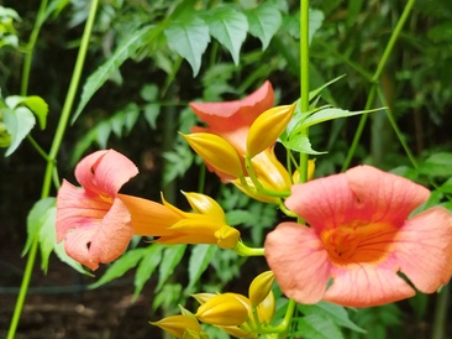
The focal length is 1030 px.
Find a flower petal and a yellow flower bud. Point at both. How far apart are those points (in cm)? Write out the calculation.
Flower petal: pixel (356, 198), depth ≈ 35.6 cm
Yellow flower bud: pixel (216, 154), depth ≈ 39.6 cm
Difference in the image plane ≈ 5.3 cm
Depth difference = 39.6 - 35.6 = 4.0 cm
Total distance = √(difference in the image plane² + depth difference²) = √(5.3² + 4.0²) = 6.6 cm
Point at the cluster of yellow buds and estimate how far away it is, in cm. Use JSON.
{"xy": [224, 318], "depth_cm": 39.3}
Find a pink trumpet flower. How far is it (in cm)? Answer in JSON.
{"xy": [361, 241], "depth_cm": 37.7}
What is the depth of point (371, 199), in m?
0.355
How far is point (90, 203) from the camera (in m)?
0.413
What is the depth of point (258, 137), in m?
0.381
